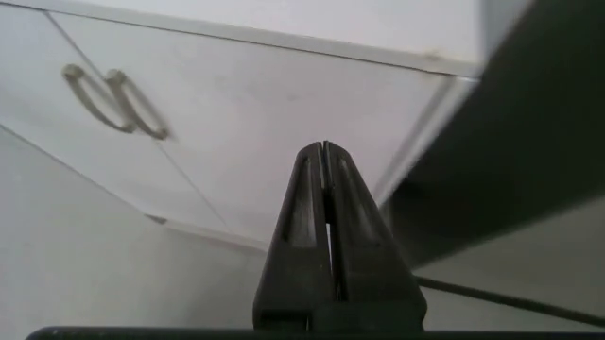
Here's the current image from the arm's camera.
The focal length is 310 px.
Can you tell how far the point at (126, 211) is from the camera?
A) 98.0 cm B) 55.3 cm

A

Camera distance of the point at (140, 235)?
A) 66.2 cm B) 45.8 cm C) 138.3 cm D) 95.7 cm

D

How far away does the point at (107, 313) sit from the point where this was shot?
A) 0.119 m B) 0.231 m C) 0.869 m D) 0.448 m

C

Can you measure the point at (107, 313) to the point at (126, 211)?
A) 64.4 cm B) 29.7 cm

B

